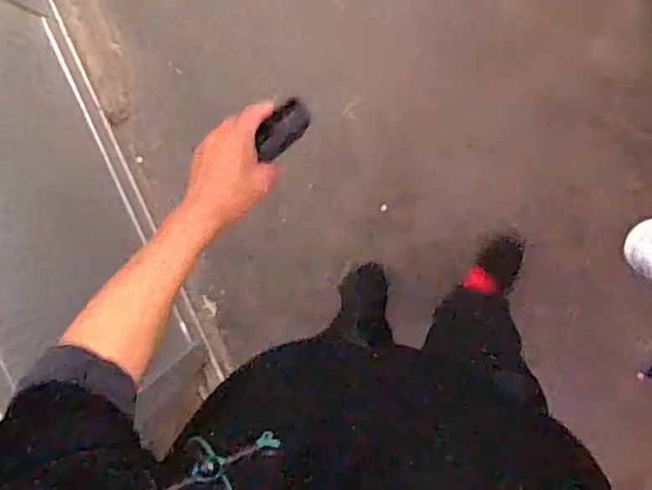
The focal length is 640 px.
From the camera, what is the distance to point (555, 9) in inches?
51.55

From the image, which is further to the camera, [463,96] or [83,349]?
[463,96]

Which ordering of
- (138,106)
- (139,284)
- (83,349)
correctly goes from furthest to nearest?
(138,106), (139,284), (83,349)

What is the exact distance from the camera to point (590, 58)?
1.293 metres

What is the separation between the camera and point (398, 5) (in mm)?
1398

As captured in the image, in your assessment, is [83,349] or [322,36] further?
[322,36]

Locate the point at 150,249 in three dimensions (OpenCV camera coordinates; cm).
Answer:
(-15.3, 0.4, 55.4)

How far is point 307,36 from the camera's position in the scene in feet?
4.590

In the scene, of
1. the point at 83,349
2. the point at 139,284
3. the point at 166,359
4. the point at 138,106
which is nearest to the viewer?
the point at 83,349

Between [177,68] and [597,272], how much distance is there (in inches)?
40.00

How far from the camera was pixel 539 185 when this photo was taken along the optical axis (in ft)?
4.431

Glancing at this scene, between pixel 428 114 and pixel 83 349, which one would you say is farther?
pixel 428 114

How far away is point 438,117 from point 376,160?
0.533 ft

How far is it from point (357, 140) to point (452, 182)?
0.744 ft

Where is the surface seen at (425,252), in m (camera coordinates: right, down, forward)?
(0.218, 0.016, 1.393)

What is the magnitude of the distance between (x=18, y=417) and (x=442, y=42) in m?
1.189

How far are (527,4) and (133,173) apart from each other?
92.1cm

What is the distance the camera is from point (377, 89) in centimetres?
138.7

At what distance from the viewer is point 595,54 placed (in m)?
1.290

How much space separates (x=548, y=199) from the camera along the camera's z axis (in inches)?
53.17

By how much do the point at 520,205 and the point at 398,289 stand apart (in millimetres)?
315

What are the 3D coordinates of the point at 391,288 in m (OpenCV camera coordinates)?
(0.145, 0.095, 1.399)

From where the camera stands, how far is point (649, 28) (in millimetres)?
1269
